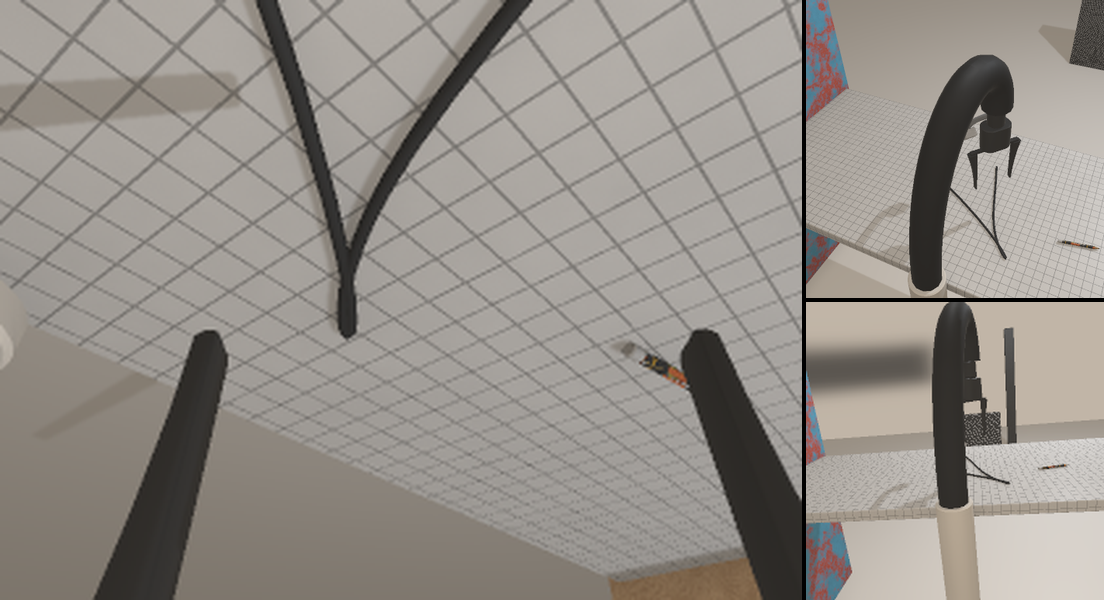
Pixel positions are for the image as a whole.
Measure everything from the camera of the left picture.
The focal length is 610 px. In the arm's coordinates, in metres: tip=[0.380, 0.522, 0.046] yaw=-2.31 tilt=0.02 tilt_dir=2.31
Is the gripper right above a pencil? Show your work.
Pencil: at (654, 363)
Spot straight below the gripper: (440, 54)
Gap right in the image ≈ 0.121 m
Gap up in the image ≈ -0.175 m
Image right, in the arm's axes = (cos(yaw), sin(yaw)) = (cos(-2.31), sin(-2.31)) = (-0.674, -0.739)
Image up, in the arm's axes = (-sin(yaw), cos(yaw)) = (0.739, -0.674)
Move = gap right × image right + gap up × image up = 0.121 × (-0.674, -0.739) + (-0.175) × (0.739, -0.674) = (-0.211, 0.029) m
Target = tip + move = (0.380, 0.522) + (-0.211, 0.029) = (0.169, 0.551) m
Length of the move = √((-0.211)² + 0.029²) = 0.213 m
Lined up (within 0.02 m)? 0.213 ≥ 0.02, so no
